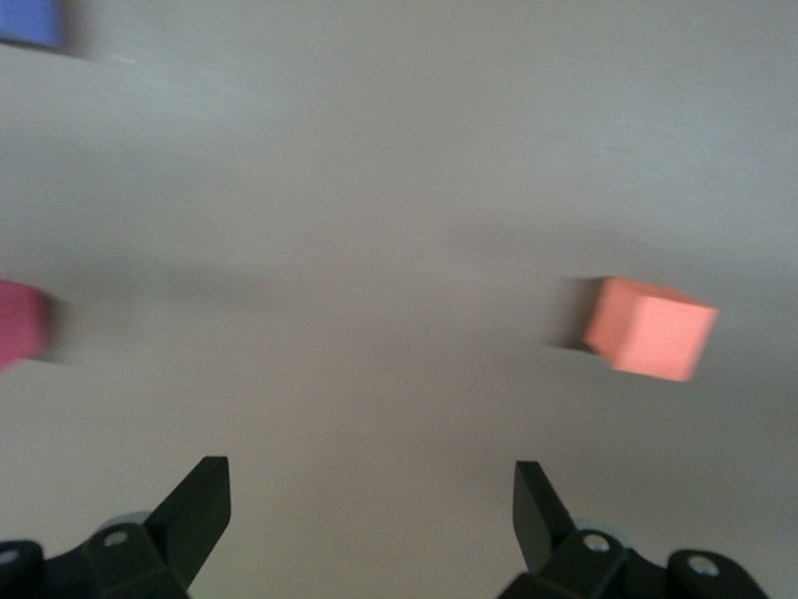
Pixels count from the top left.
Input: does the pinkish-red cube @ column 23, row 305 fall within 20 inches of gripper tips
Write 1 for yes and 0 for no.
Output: 1
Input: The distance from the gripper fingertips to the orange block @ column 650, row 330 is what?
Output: approximately 11.2 inches
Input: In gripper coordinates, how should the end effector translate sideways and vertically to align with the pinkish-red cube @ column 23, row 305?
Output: left by 12.1 inches / up by 1.6 inches
